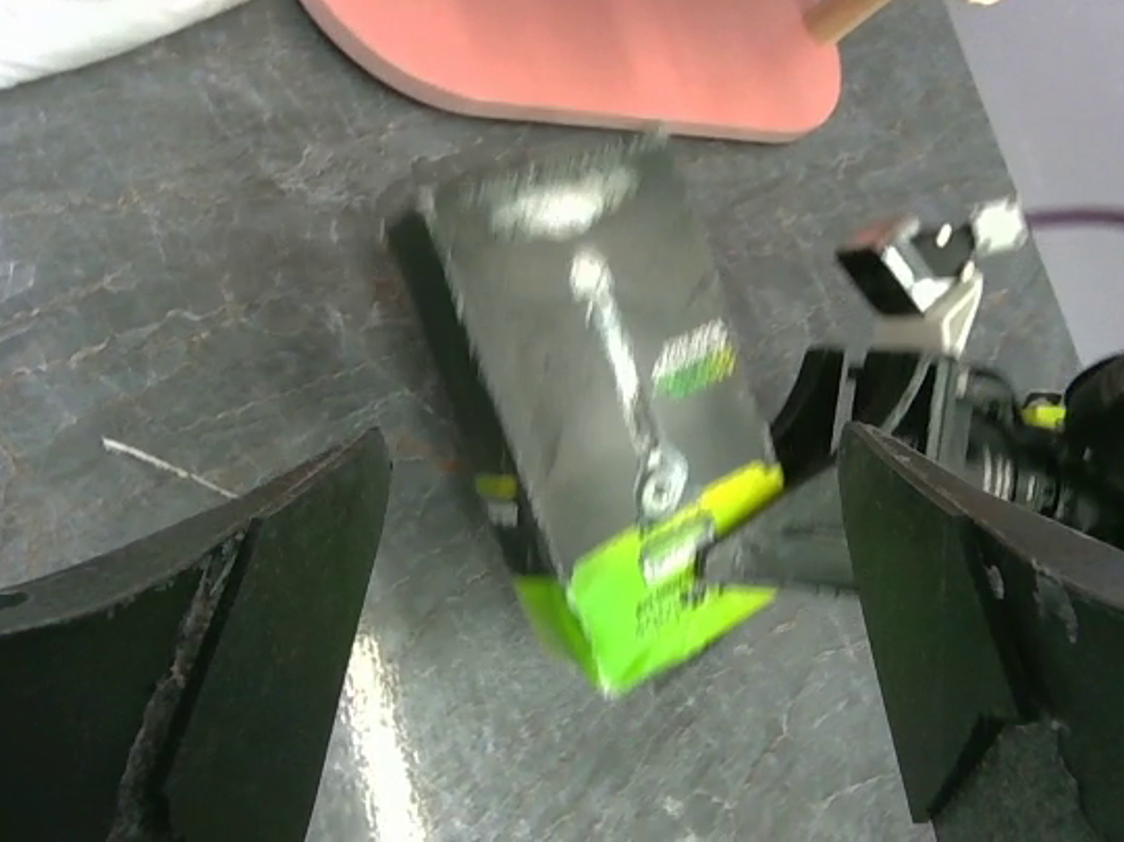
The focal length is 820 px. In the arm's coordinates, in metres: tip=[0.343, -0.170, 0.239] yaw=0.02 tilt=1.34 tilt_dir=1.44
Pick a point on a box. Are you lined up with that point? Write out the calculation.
Box: pixel (559, 275)
Spot straight below the gripper: (309, 585)
Gap right in the image ≈ 0.040 m
Gap up in the image ≈ 0.092 m
Image right, in the arm's axes = (cos(yaw), sin(yaw)) = (cos(0.02), sin(0.02)) = (1.000, 0.020)
Image up, in the arm's axes = (-sin(yaw), cos(yaw)) = (-0.020, 1.000)
Move = gap right × image right + gap up × image up = 0.040 × (1.000, 0.020) + 0.092 × (-0.020, 1.000) = (0.038, 0.093) m
Goal = tip + move = (0.343, -0.170) + (0.038, 0.093) = (0.381, -0.077) m
Length of the move = √(0.038² + 0.093²) = 0.100 m
Lined up (within 0.02 m)? 0.100 ≥ 0.02, so no
